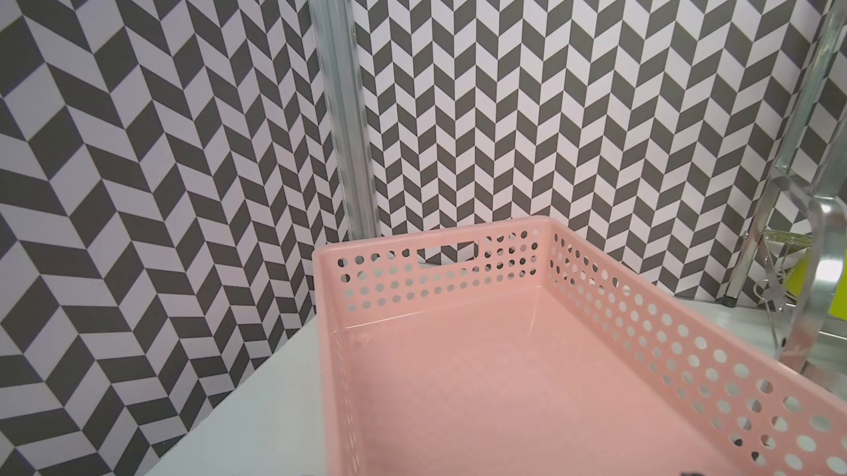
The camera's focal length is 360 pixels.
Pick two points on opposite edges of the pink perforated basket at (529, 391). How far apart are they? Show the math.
Real span ≈ 27.3 cm
Edges: (324, 398), (835, 398)
Span in pixels = 835 − 324 = 511 px
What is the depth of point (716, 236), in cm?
45.0
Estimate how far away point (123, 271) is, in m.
0.258
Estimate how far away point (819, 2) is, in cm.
33.4
